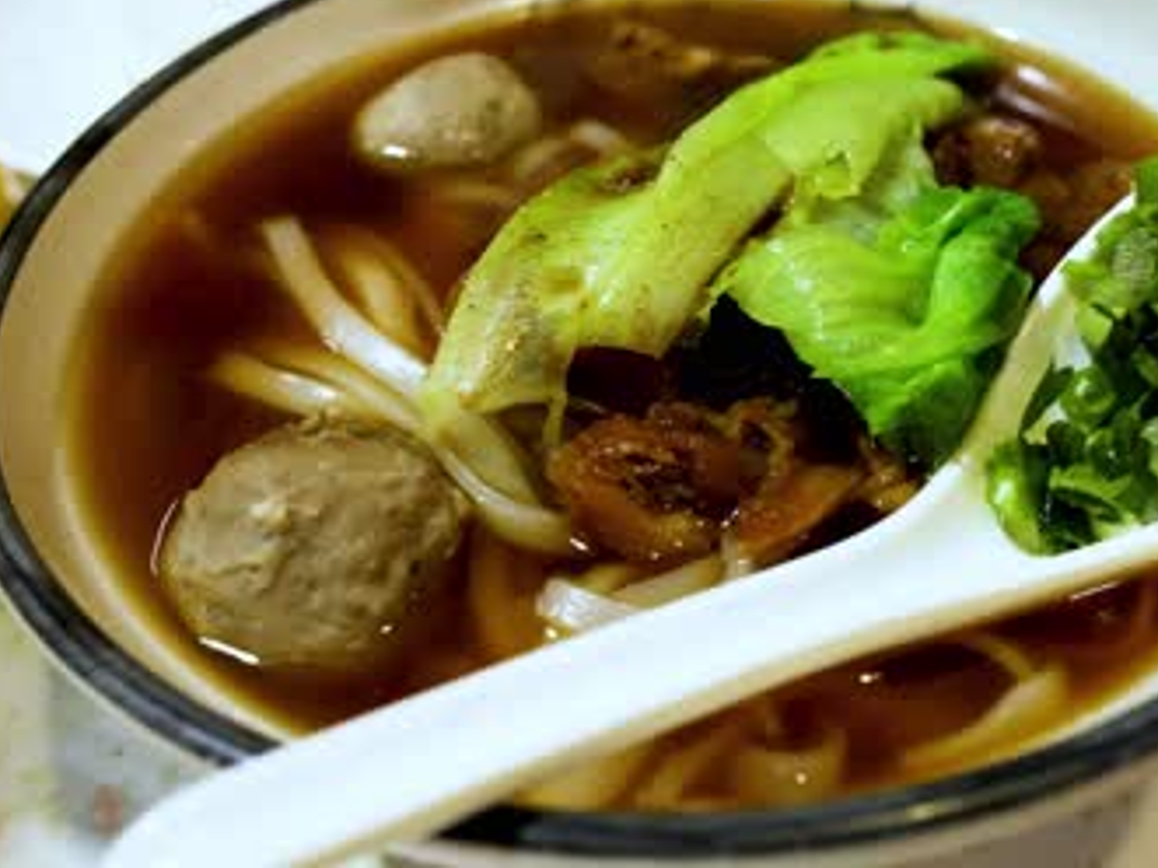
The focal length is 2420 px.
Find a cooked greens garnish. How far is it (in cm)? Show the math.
Pixel: (683, 215)
Edges: (425, 390), (977, 47)
Size in the image = √((977 − 425)² + (390 − 47)²) = 650 px
Actual size ≈ 9.0 cm
Distance from the camera = focal length × actual size / size in the image = 2420 × 9.0 / 650 = 33.5 cm
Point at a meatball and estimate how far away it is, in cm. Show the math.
Pixel: (316, 547)
Edges: (169, 593), (467, 502)
Size in the image = √((467 − 169)² + (593 − 502)²) = 312 px
Actual size ≈ 3.8 cm
Distance from the camera = focal length × actual size / size in the image = 2420 × 3.8 / 312 = 29.5 cm
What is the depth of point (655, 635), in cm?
26.8
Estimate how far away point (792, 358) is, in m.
0.321
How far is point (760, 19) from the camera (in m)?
0.414
